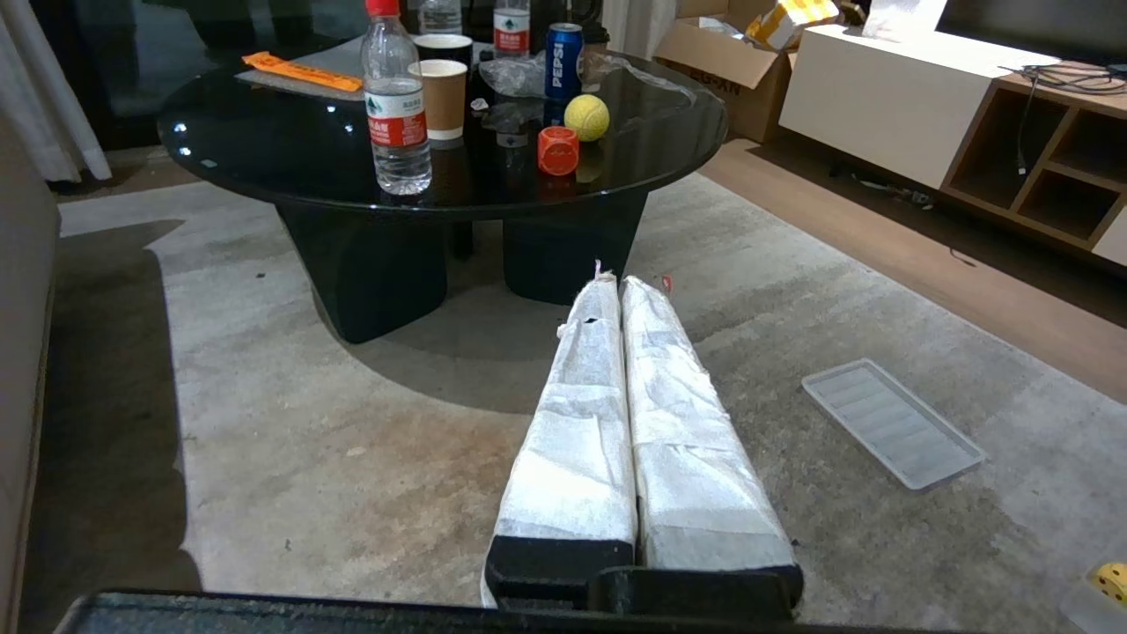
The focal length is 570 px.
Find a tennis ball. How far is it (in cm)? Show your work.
Pixel: (585, 115)
Endpoints: (571, 101), (603, 133)
Apparent span = √((603 − 571)² + (133 − 101)²) = 45 px
Actual span ≈ 6.5 cm
Depth = focal length × actual span / apparent span = 570 × 6.5 / 45 = 82.3 cm
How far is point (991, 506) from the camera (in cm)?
89.6
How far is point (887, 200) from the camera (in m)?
1.773
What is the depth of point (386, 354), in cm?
110.1
